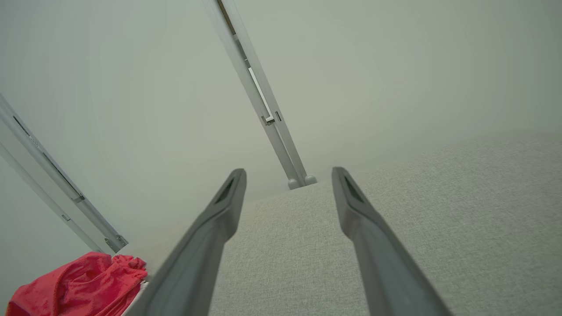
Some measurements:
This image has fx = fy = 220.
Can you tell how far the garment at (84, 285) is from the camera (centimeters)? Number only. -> 34.9
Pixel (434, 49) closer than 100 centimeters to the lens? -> yes
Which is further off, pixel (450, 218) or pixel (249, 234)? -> pixel (249, 234)
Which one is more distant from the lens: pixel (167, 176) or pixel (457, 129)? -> pixel (167, 176)
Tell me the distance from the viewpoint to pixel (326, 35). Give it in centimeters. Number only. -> 60.4
